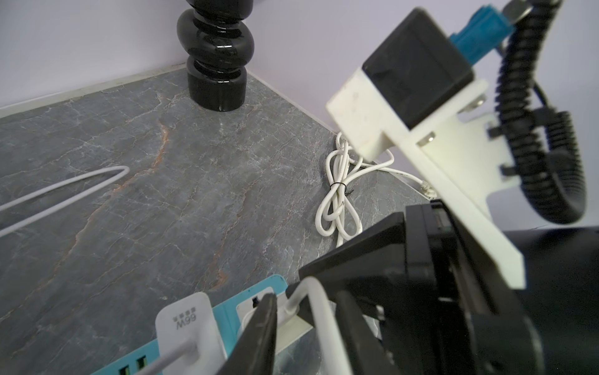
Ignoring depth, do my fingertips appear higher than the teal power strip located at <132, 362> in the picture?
Yes
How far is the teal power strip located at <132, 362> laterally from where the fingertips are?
Left: 11.0 centimetres
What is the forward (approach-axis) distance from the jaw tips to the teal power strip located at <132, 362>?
Roughly 1.0 centimetres
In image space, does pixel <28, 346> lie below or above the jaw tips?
Below
